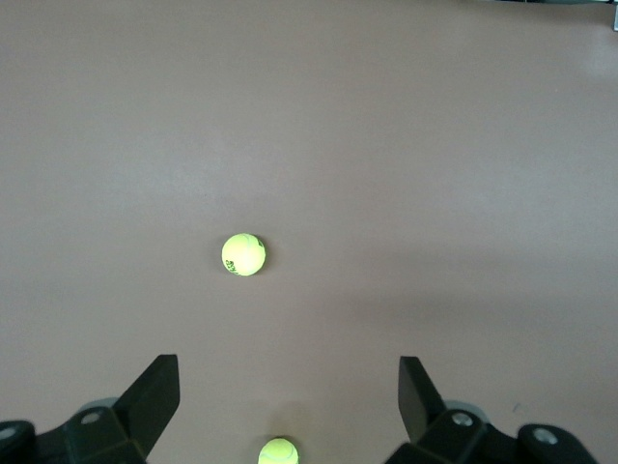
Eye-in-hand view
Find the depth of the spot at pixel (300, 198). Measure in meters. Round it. 0.63
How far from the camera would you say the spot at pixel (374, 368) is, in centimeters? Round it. 65
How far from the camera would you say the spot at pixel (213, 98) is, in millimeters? 614
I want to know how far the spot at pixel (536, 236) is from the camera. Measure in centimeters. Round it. 63
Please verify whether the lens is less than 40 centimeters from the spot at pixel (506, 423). no
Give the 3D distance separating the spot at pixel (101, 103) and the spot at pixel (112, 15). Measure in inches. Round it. 6
